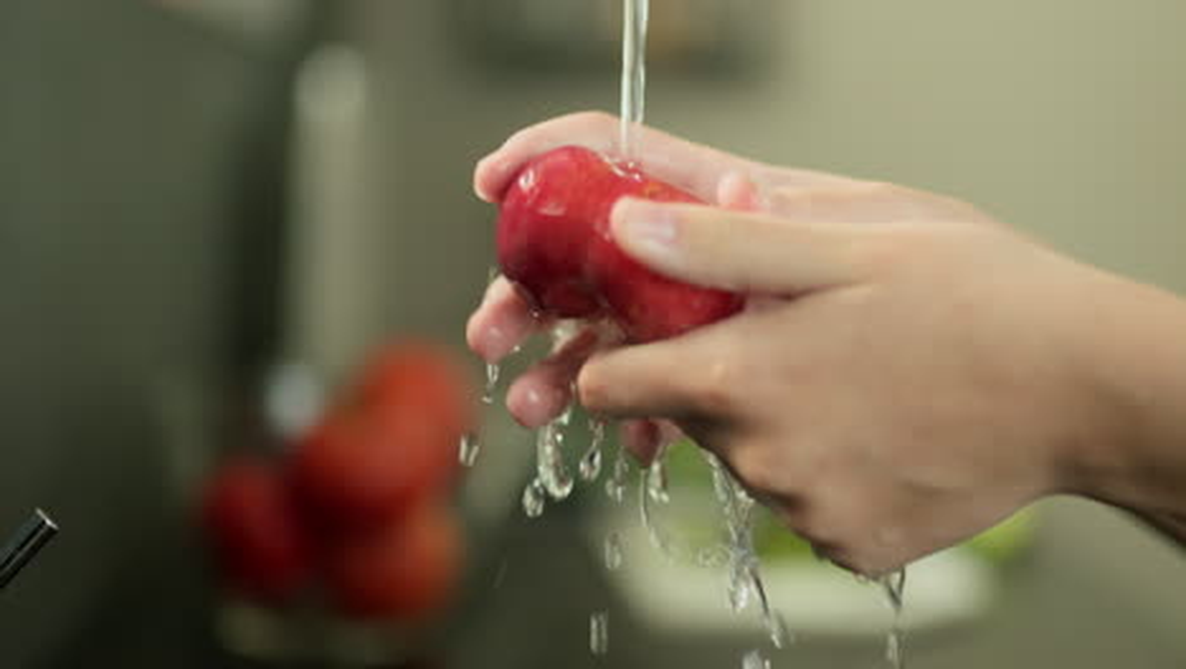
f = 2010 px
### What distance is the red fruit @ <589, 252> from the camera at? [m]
0.518 m

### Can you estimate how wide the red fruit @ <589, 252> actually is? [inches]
2.4 in

